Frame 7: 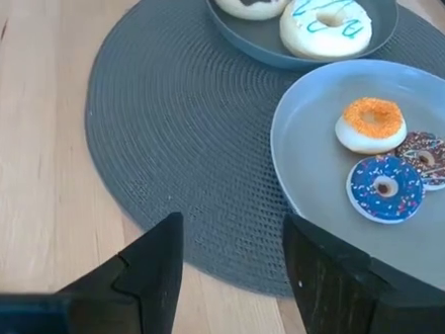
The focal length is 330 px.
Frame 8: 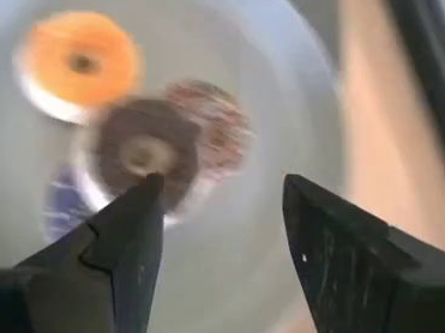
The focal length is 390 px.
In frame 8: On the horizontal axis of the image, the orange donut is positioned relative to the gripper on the left.
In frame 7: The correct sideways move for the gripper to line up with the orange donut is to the right.
